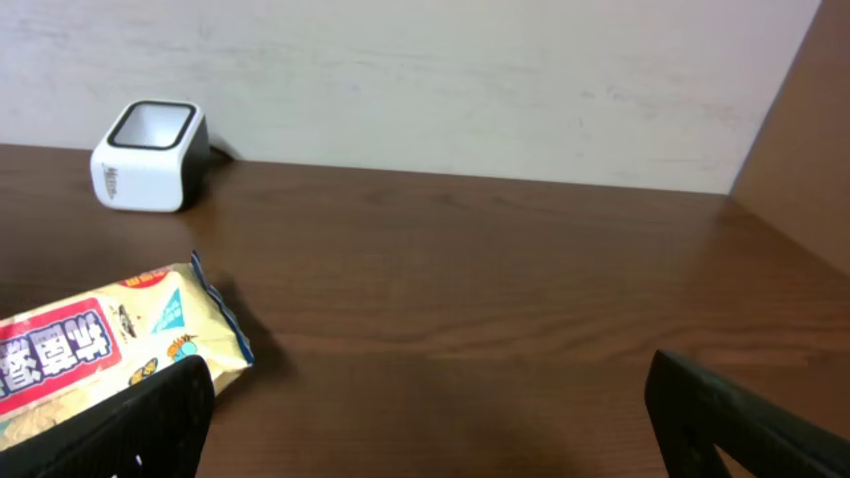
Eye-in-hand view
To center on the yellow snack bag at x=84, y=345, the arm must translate left.
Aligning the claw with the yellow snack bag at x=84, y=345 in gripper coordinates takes 0.181 m to the left and 0.077 m down.
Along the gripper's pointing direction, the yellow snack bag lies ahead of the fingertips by 0.110 m.
